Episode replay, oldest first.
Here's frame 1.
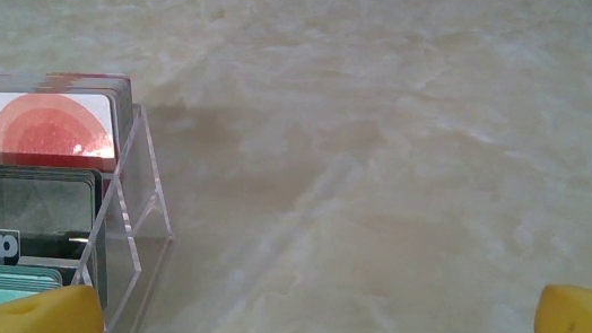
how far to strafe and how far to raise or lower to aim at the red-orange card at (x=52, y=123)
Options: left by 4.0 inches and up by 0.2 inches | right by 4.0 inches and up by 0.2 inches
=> left by 4.0 inches and up by 0.2 inches
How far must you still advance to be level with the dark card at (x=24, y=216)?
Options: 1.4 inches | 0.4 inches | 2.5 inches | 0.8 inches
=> 2.5 inches
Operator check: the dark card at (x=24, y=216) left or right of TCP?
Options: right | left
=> left
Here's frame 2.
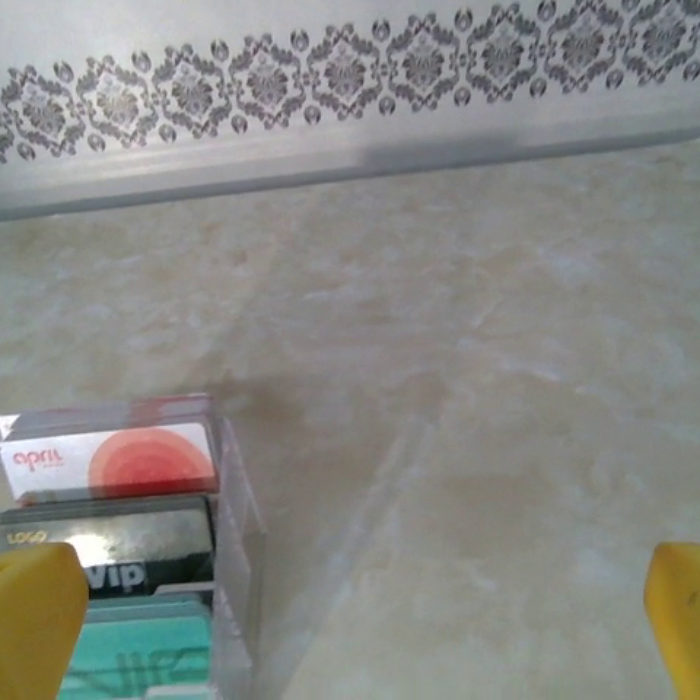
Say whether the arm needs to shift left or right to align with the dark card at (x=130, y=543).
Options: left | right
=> left
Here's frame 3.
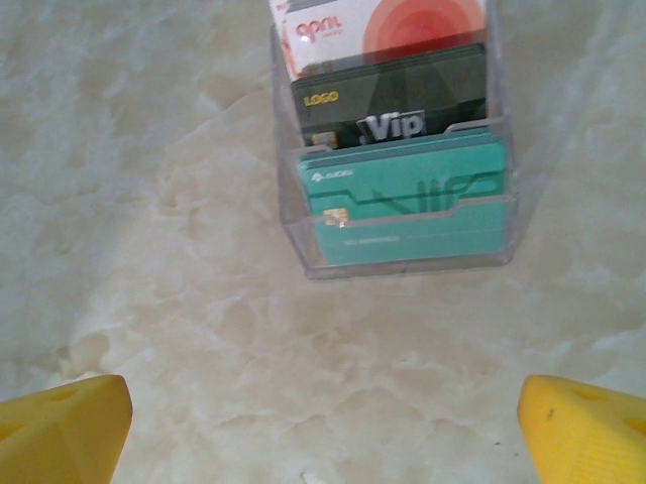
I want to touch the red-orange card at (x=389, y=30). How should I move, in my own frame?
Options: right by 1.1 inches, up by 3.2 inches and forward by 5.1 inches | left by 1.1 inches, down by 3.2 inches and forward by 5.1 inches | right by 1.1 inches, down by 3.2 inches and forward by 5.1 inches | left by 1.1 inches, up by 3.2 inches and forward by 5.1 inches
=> right by 1.1 inches, up by 3.2 inches and forward by 5.1 inches
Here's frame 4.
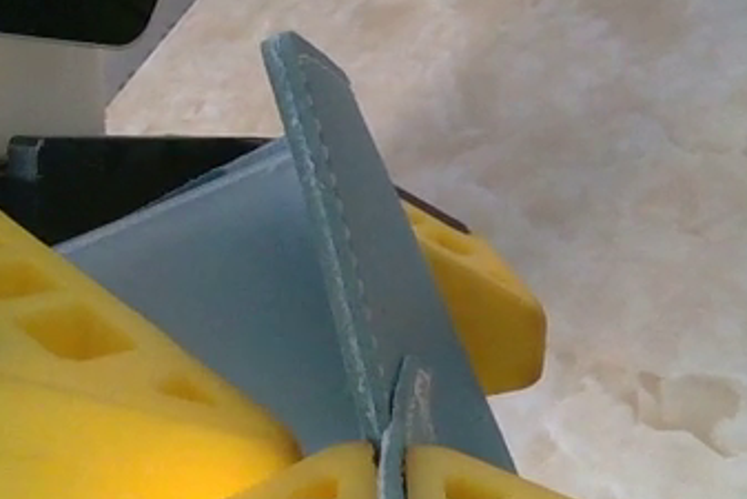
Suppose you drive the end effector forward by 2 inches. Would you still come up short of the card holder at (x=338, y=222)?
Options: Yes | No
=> No
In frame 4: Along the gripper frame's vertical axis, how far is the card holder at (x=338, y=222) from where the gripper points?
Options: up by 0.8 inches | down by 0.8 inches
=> up by 0.8 inches
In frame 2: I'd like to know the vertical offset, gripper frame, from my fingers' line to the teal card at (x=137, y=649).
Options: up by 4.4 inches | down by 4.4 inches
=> down by 4.4 inches
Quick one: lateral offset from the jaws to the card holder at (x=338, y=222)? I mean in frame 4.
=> left by 0.2 inches
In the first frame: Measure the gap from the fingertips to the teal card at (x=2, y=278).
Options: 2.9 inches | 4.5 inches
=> 4.5 inches
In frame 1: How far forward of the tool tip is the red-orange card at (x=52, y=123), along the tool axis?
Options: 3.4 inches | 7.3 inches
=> 3.4 inches
